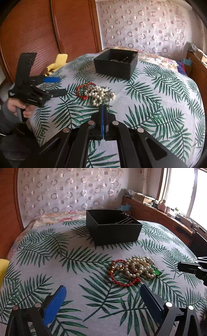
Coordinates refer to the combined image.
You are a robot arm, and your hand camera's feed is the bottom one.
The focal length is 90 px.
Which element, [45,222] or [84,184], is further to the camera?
[84,184]

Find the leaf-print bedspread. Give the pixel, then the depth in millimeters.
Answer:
(79, 262), 179 millimeters

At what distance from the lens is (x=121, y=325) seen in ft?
0.320

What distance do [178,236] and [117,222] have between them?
1.230m

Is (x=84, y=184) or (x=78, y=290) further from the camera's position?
(x=84, y=184)

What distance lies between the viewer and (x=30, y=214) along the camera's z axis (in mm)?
1436

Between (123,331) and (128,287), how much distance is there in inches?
3.05

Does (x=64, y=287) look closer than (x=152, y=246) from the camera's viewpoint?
Yes

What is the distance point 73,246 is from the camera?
0.706 feet

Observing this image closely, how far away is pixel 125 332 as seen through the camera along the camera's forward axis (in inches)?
3.48

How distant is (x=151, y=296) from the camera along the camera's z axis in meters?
0.077

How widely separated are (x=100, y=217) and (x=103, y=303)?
0.861 ft

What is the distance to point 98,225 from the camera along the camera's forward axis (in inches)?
7.33

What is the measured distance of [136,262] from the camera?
0.181 m

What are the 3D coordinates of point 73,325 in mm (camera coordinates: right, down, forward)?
(-41, 99, 91)

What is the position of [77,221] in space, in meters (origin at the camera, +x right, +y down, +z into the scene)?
(-0.099, -0.121, 0.335)

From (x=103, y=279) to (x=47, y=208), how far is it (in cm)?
212.8

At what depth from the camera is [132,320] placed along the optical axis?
103 mm

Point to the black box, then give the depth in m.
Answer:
(114, 228), 0.204 m
